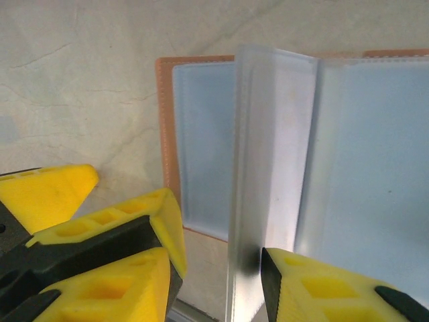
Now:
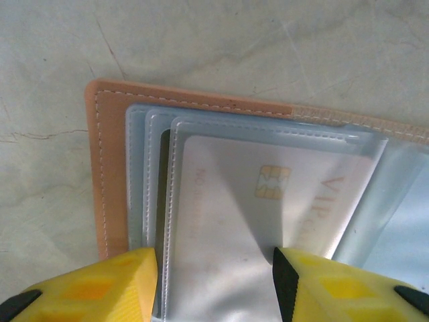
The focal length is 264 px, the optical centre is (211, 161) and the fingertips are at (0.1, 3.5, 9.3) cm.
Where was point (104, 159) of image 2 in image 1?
[164, 107]
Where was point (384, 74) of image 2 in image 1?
[318, 23]
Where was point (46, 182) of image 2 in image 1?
[143, 127]
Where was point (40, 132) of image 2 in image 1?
[142, 96]
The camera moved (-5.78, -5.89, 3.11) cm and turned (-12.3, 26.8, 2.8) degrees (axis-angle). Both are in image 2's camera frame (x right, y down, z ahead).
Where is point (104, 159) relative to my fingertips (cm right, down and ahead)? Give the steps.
In image 1: (164, 107)
Lens distortion: small
Without the rotation = (164, 107) rotated by (12.3, -26.8, -2.8) degrees = (-5, 28)
Shift in y = 28 − 159 = -131 px
Pixels from centre = 28 − 161 = -133 px
Depth = (focal length × move down − pixels from centre × move ahead) / shift = (264 × (-5.89) − (-133) × 3.11) / (-131) = (-1554.96 − (-413.63)) / (-131) = -1141.33 / (-131) = 8.7 cm
Right of the camera = (x − centre x) × depth / focal length = (104 − 211) × 8.7 / 264 = -3.5 cm
Down from the camera = (y − centre y) × depth / focal length = (159 − 161) × 8.7 / 264 = -0.1 cm
From the fingertips = (right, down, depth) − fingertips = (-3.5, -0.1, 8.7) − (0.1, 3.5, 9.3) = (-3.6, -3.6, -0.6) cm
Between the fingers? no
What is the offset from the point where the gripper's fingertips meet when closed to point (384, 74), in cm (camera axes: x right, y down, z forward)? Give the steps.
In image 1: (318, 23)
Lens distortion: small
Without the rotation = (318, 23) rotated by (12.3, -26.8, -2.8) degrees = (186, -49)
Shift in x = 186 − 384 = -198 px
Pixels from centre = 186 − 211 = -25 px
Depth = (focal length × move right − pixels from centre × move ahead) / shift = (264 × (-5.78) − (-25) × 3.11) / (-198) = (-1525.92 − (-77.75)) / (-198) = -1448.17 / (-198) = 7.3 cm
Right of the camera = (x − centre x) × depth / focal length = (384 − 211) × 7.3 / 264 = 4.8 cm
Down from the camera = (y − centre y) × depth / focal length = (74 − 161) × 7.3 / 264 = -2.4 cm
From the fingertips = (right, down, depth) − fingertips = (4.8, -2.4, 7.3) − (0.1, 3.5, 9.3) = (4.7, -5.9, -2.0) cm
Between the fingers? no
